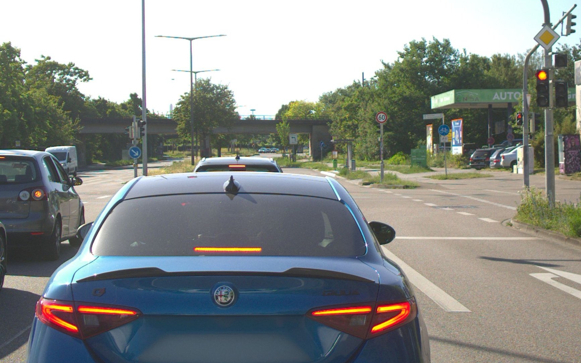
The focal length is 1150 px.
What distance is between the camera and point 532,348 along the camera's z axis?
9.26 meters

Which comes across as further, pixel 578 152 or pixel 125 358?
pixel 578 152

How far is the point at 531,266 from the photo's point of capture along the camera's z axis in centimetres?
1622

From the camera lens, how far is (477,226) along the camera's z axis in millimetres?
24705

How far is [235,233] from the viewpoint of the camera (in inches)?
190

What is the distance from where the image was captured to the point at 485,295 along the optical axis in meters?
12.7

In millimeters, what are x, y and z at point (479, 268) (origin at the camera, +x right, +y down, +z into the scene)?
(2604, 1192, 15882)

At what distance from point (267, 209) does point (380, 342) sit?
84cm

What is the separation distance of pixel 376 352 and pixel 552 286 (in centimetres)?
961

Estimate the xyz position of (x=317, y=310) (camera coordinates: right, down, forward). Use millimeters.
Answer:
(109, 511, 4588)

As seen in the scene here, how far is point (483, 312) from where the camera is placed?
11339mm

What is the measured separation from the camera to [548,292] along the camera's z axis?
13.2 metres

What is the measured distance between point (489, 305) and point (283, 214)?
7038 millimetres

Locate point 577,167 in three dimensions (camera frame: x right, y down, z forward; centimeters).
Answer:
(1389, -68, 5572)

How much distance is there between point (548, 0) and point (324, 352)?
69.2ft

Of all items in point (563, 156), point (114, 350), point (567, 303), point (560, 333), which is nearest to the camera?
point (114, 350)

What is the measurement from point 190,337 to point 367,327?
0.72m

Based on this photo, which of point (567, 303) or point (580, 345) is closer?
point (580, 345)

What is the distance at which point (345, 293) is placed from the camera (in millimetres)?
4630

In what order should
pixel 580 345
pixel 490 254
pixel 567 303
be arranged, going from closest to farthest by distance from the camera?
pixel 580 345, pixel 567 303, pixel 490 254

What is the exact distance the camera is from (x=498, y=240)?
20.8 m

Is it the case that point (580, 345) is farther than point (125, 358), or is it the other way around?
point (580, 345)

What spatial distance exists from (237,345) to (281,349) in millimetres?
175
